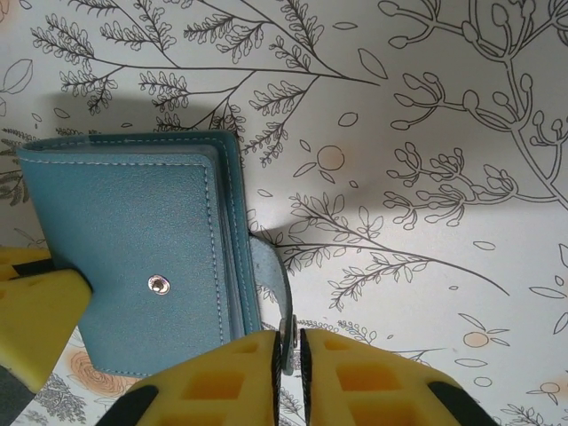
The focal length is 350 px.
From the end effector fingertips to the strap at column 271, row 275 it is 1.9 inches.
